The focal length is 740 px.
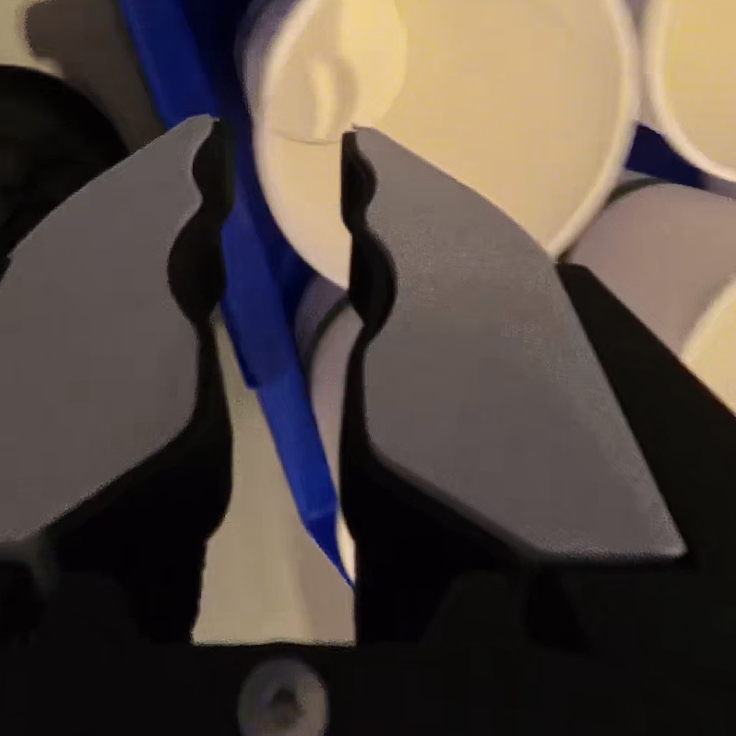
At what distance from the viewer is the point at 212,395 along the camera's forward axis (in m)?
0.077

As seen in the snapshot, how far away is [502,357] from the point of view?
0.084m

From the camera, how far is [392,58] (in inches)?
7.10

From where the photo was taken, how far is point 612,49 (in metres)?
0.162

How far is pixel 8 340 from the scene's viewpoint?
3.11 inches

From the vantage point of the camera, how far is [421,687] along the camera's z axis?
57mm

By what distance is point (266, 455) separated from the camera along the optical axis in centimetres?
33.4
